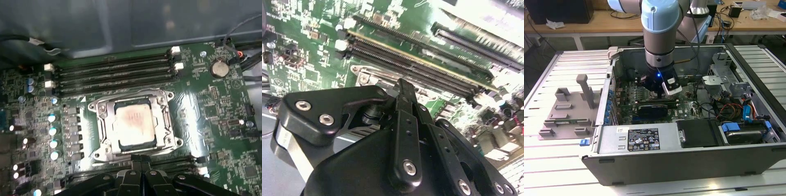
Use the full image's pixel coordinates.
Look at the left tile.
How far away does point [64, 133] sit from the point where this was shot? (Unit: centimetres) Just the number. 18.9
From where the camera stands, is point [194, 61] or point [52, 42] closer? point [52, 42]
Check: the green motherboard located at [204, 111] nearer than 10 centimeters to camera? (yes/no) No
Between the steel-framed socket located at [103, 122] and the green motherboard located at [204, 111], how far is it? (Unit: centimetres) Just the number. 12.3
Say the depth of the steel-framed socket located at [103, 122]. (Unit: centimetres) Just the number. 18.7
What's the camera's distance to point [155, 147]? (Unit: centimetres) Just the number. 18.3
